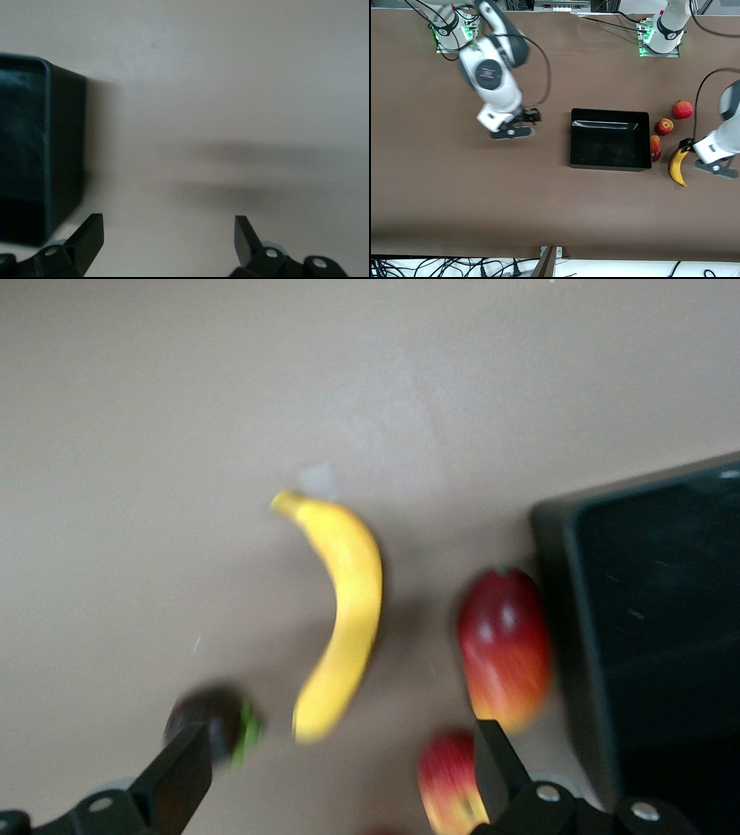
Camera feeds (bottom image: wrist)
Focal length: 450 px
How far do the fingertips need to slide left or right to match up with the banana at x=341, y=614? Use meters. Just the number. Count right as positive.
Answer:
-0.013
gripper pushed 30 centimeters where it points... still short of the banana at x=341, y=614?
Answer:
no
